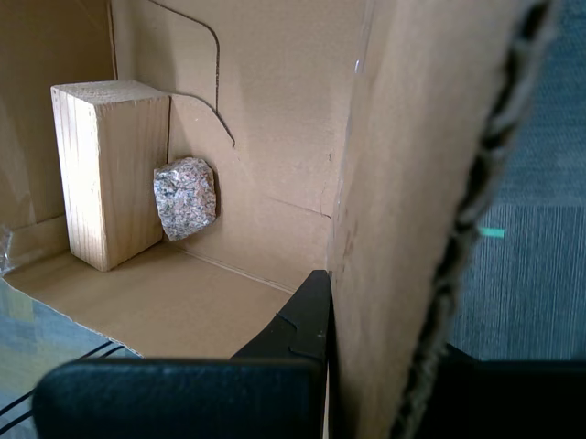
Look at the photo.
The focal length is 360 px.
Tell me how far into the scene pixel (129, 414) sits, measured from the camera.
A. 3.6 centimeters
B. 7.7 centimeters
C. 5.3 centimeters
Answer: A. 3.6 centimeters
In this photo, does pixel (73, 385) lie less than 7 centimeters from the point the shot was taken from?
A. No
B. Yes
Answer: B. Yes
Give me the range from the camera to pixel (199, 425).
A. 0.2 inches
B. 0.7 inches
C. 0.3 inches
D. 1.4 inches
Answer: D. 1.4 inches
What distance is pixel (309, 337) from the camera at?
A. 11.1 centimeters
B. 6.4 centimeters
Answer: B. 6.4 centimeters
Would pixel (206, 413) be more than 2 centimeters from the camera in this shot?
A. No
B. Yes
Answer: B. Yes
